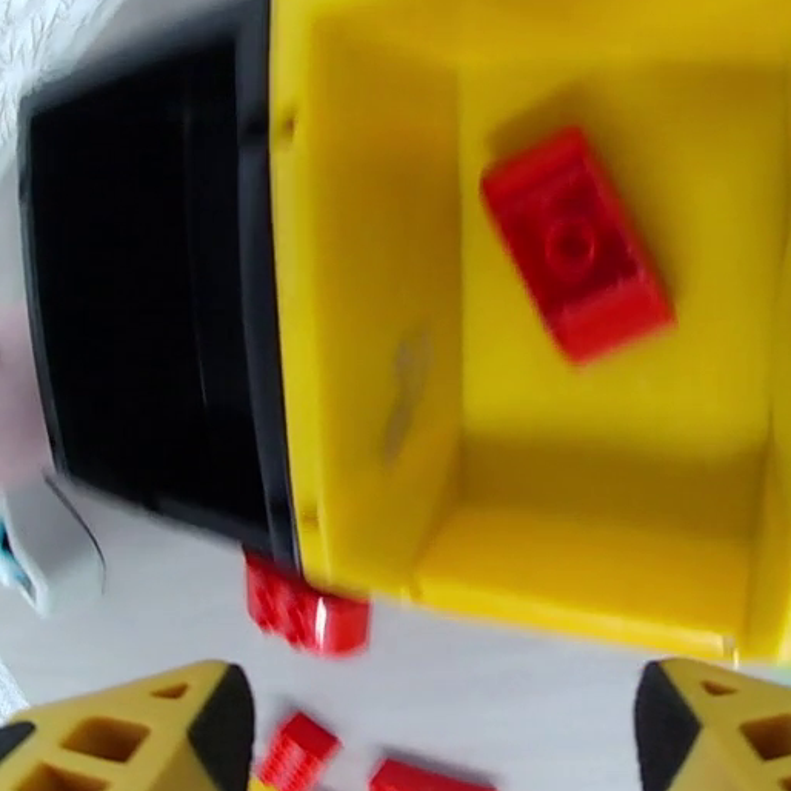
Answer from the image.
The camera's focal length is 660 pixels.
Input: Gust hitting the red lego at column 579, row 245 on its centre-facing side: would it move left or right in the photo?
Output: right
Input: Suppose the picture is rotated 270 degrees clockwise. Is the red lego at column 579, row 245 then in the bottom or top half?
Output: top
